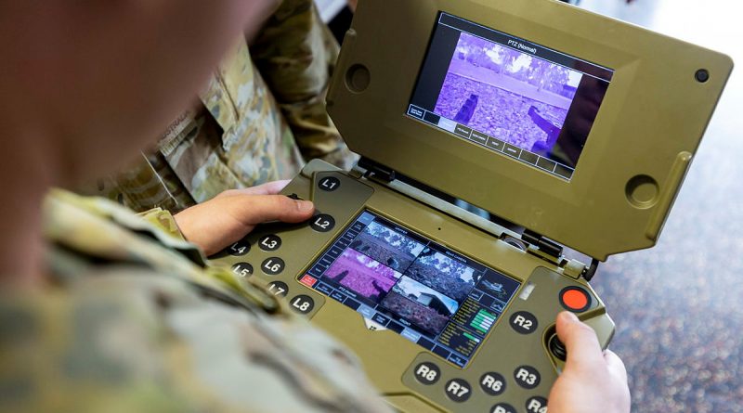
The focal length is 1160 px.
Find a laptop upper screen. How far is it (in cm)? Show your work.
Location: (509, 95)
Endpoints: (423, 61), (591, 124)
Apparent span = √((591 - 423)² + (124 - 61)²) = 179 px
Actual span ≈ 15.3 cm
Depth = focal length × actual span / apparent span = 1160 × 15.3 / 179 = 99.2 cm
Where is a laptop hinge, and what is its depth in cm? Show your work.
Location: (475, 220)
Endpoints: (357, 164), (594, 272)
Apparent span = √((594 - 357)² + (272 - 164)²) = 260 px
Actual span ≈ 23.2 cm
Depth = focal length × actual span / apparent span = 1160 × 23.2 / 260 = 103.5 cm
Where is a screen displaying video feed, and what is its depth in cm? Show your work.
Location: (412, 287)
Endpoints: (325, 251), (496, 318)
Apparent span = √((496 - 325)² + (318 - 251)²) = 184 px
Actual span ≈ 15.4 cm
Depth = focal length × actual span / apparent span = 1160 × 15.4 / 184 = 97.1 cm
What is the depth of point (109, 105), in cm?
57.4
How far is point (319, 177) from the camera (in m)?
1.063
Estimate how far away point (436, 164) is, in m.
1.035
